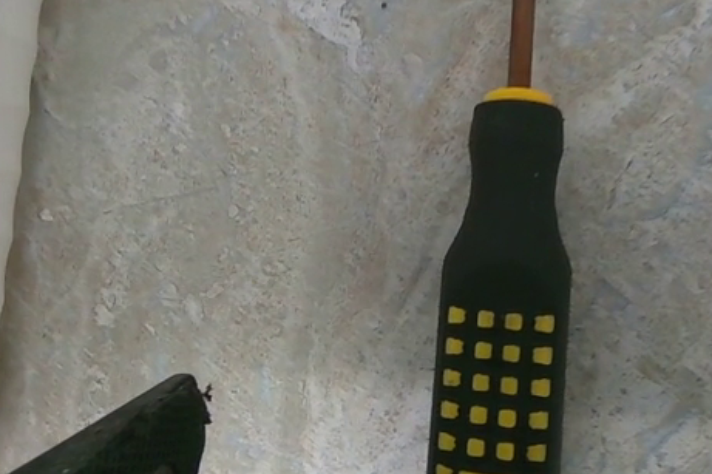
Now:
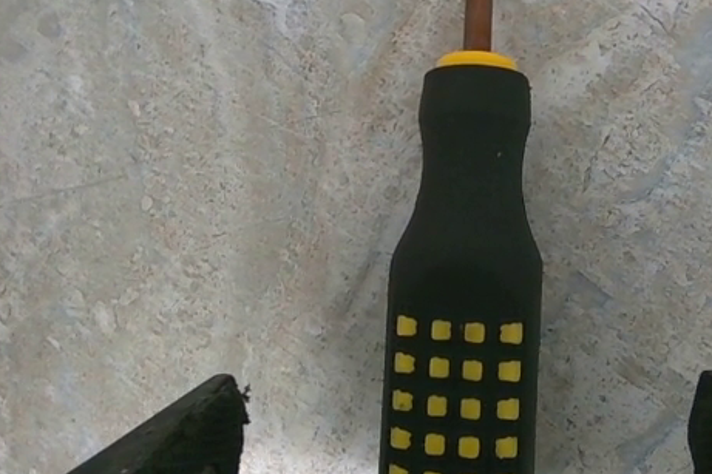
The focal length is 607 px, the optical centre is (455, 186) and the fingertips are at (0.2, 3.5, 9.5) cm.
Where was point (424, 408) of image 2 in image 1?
[469, 384]
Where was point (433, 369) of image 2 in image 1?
[478, 352]
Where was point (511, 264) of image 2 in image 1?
[546, 266]
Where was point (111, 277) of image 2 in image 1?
[201, 273]
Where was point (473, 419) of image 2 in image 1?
[511, 394]
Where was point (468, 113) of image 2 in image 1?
[511, 139]
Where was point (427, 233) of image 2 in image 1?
[474, 238]
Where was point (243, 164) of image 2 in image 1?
[316, 179]
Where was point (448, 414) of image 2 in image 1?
[490, 389]
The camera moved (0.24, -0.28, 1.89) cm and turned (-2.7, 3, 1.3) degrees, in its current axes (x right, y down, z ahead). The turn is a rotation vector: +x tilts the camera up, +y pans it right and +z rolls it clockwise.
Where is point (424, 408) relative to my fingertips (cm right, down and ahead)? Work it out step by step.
In image 1: (469, 384)
Lens distortion: small
Corrected for the turn = (469, 384) rotated by (2.7, -3, -1.3) degrees = (441, 353)
Shift in y = 353 - 408 = -55 px
Pixels from centre = 353 - 186 = 167 px
Depth = (focal length · move down - pixels from centre · move ahead) / shift = (607 · (-0.28) - 167 · 1.89) / (-55) = (-169.96 - 315.63) / (-55) = -485.59 / (-55) = 8.8 cm
Right of the camera = (x - centre x) · depth / focal length = (424 - 455) · 8.8 / 607 = -0.4 cm
Down from the camera = (y - centre y) · depth / focal length = (408 - 186) · 8.8 / 607 = 3.2 cm
From the fingertips = (right, down, depth) - fingertips = (-0.4, 3.2, 8.8) - (0.2, 3.5, 9.5) = (-0.6, -0.3, -0.7) cm
Between the fingers? yes
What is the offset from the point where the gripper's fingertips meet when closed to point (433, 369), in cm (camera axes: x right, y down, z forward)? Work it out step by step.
In image 1: (478, 352)
Lens distortion: small
Corrected for the turn = (478, 352) rotated by (2.7, -3, -1.3) degrees = (450, 321)
Shift in y = 321 - 369 = -48 px
Pixels from centre = 321 - 186 = 135 px
Depth = (focal length · move down - pixels from centre · move ahead) / shift = (607 · (-0.28) - 135 · 1.89) / (-48) = (-169.96 - 255.15) / (-48) = -425.11 / (-48) = 8.9 cm
Right of the camera = (x - centre x) · depth / focal length = (433 - 455) · 8.9 / 607 = -0.3 cm
Down from the camera = (y - centre y) · depth / focal length = (369 - 186) · 8.9 / 607 = 2.7 cm
From the fingertips = (right, down, depth) - fingertips = (-0.3, 2.7, 8.9) - (0.2, 3.5, 9.5) = (-0.5, -0.8, -0.6) cm
Between the fingers? yes
